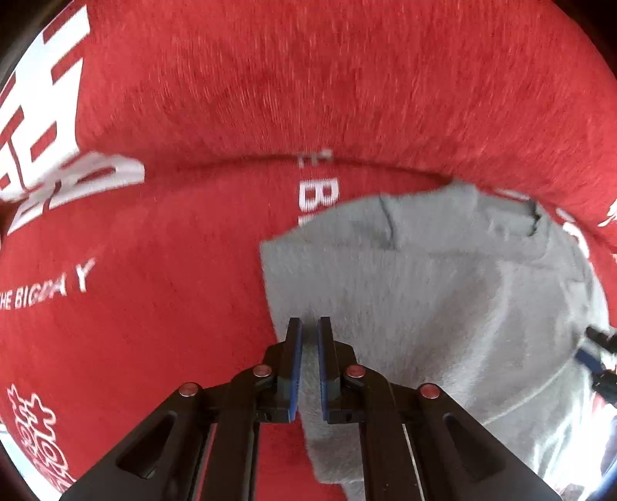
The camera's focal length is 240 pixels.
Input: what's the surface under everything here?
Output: a red blanket with white printing
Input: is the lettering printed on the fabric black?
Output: no, the lettering is white.
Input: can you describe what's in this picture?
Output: a black two-fingered gripper is held over a grey piece of clothing lying on a red fabric with white lettering and drawings, with part of another dark gripper at the right edge.
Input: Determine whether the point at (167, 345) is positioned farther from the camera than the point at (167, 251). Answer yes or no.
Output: No
